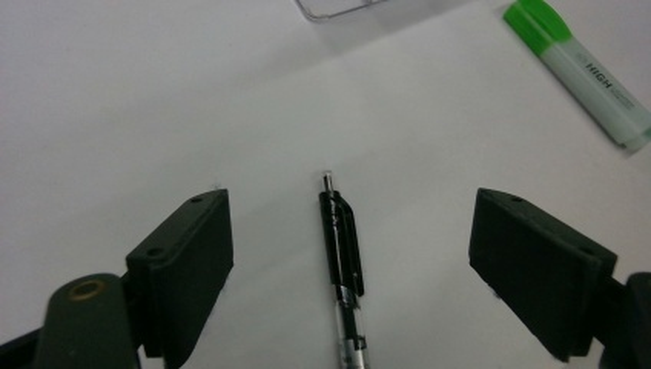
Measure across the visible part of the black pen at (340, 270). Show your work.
True size ≈ 1.4 cm
Edge pixels: (330, 272), (360, 268)
Apparent size = √((360 - 330)² + (272 - 268)²) = 30 px
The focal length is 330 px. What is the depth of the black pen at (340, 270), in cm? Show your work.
Depth = focal length × true size / apparent size = 330 × 1.4 / 30 = 15.4 cm
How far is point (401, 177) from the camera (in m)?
0.178
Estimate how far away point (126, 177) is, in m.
0.155
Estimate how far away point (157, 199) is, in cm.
15.4
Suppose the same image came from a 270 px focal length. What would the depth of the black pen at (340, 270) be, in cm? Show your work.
Depth = focal length × true size / apparent size = 270 × 1.4 / 30 = 12.6 cm
